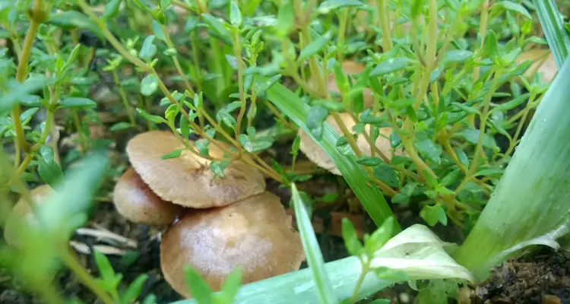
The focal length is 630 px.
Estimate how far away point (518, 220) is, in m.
0.121
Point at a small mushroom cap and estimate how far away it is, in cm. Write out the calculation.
Position in the image: (232, 242)
Endpoints: (160, 254), (297, 233)
Size in pixels = √((297 - 160)² + (254 - 233)²) = 139 px
Actual size ≈ 3.3 cm
Distance = focal length · actual size / size in pixels = 630 · 3.3 / 139 = 15.0 cm
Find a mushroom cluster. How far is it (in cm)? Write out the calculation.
Position in the image: (206, 213)
Endpoints: (127, 153), (297, 269)
Size in pixels = √((297 - 127)² + (269 - 153)²) = 206 px
Actual size ≈ 5.0 cm
Distance = focal length · actual size / size in pixels = 630 · 5.0 / 206 = 15.3 cm
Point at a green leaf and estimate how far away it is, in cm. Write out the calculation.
Position in the image: (334, 152)
Endpoints: (259, 76), (399, 229)
Size in pixels = √((399 - 259)² + (229 - 76)²) = 207 px
Actual size ≈ 4.5 cm
Distance = focal length · actual size / size in pixels = 630 · 4.5 / 207 = 13.7 cm
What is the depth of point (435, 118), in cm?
12.6
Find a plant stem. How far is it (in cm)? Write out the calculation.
Position in the image: (239, 84)
Endpoints: (238, 30), (241, 153)
Size in pixels = √((241 - 238)² + (153 - 30)²) = 123 px
Actual size ≈ 2.4 cm
Distance = focal length · actual size / size in pixels = 630 · 2.4 / 123 = 12.3 cm
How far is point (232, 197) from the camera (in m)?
0.153
